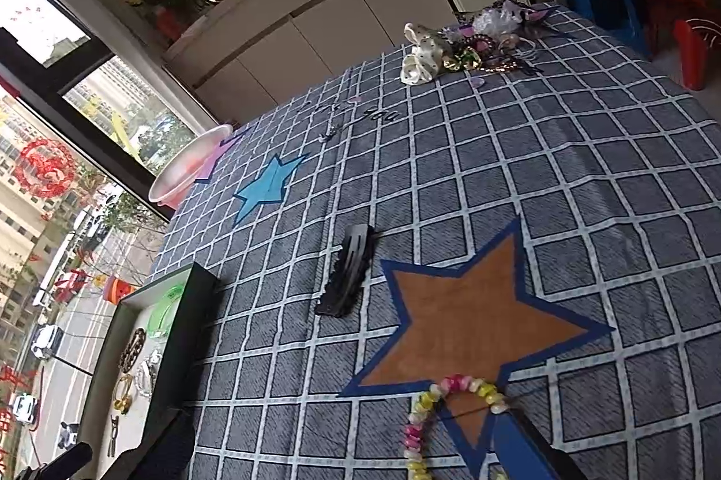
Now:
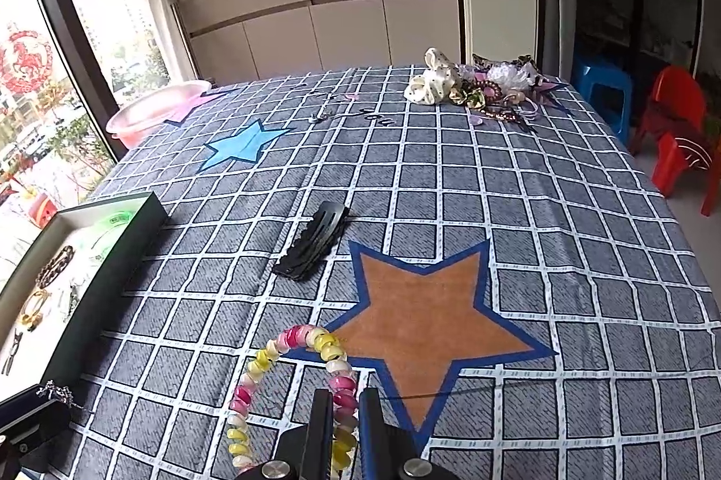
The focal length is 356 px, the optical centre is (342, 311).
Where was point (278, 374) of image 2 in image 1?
[337, 415]
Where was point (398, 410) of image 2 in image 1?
[453, 431]
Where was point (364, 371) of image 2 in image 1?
[414, 396]
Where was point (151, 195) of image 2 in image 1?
[194, 265]
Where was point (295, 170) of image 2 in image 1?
[317, 198]
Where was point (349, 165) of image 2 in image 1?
[366, 177]
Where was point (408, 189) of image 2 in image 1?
[427, 184]
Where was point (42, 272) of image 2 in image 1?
[122, 358]
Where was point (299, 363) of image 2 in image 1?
[354, 400]
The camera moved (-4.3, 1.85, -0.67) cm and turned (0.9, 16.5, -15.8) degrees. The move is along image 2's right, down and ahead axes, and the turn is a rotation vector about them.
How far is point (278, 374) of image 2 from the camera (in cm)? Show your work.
Same point in image 1: (337, 415)
Lens distortion: small
Corrected for the turn = (337, 415) rotated by (-0.9, -16.5, 15.8) degrees = (201, 407)
Disparity in x = 201 − 278 = -77 px
Pixels from centre = 201 − 342 = -141 px
Depth = (focal length × move right − pixels from centre × move ahead) ÷ disparity = (356 × (-4.3) − (-141) × (-0.67)) ÷ (-77) = (-1530.8 − 94.47) ÷ (-77) = -1625.27 ÷ (-77) = 21.1 cm
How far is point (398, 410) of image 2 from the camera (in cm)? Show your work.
Same point in image 1: (453, 431)
Lens distortion: too large to triangulate
Estimated depth ≈ 18.8 cm
